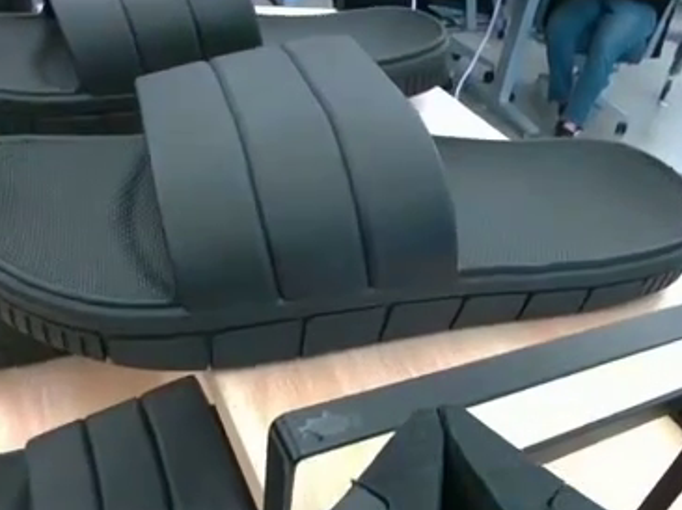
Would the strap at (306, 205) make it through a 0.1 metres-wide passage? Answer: Yes.
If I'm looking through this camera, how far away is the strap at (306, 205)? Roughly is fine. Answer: 15 centimetres.
